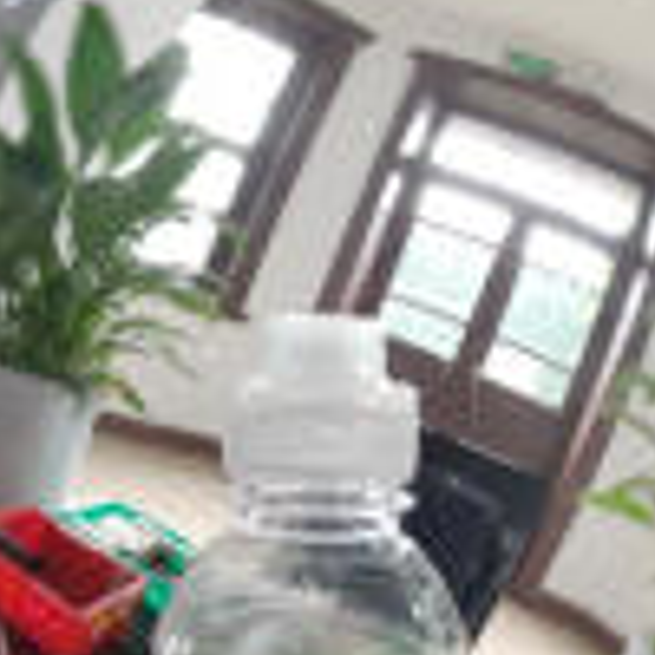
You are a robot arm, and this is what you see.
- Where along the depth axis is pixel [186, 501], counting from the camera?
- 2.71 meters
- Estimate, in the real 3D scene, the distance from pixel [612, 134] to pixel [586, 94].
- 0.31 meters
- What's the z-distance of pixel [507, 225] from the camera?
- 3.43 meters
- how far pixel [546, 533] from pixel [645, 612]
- 0.84 meters
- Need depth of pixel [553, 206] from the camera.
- 3.35 meters
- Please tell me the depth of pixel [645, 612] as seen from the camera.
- 2.74 meters
